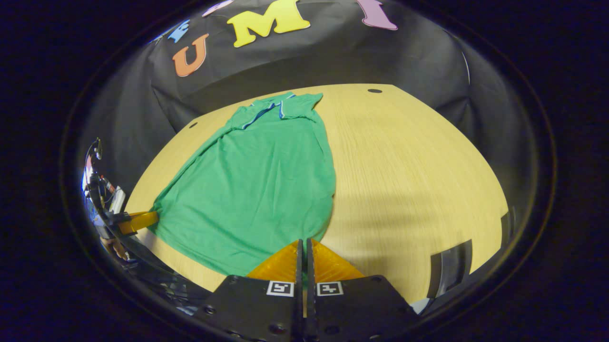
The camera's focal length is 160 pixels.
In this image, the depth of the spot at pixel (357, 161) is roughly 225 millimetres.
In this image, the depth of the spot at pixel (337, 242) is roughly 151 millimetres.
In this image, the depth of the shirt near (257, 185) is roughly 231 millimetres.
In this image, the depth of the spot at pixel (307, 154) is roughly 257 millimetres.
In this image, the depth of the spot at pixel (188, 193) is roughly 242 millimetres.
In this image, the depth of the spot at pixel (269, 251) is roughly 153 millimetres.
